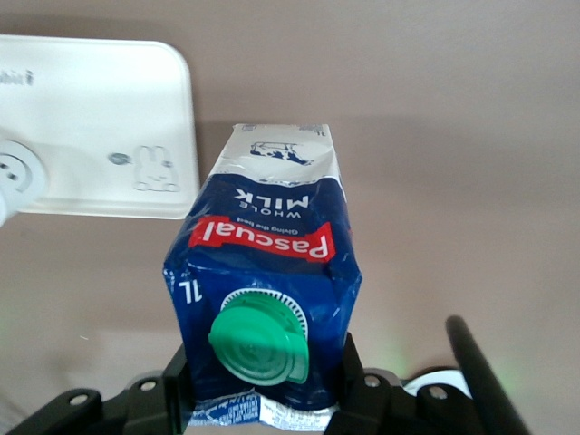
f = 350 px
lens-to-pixel (306, 151) distance: 22.8 centimetres
the milk seen at (264, 245)/pixel (195, 74) farther from lens: pixel (195, 74)
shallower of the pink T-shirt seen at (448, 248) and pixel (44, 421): can't see any pink T-shirt
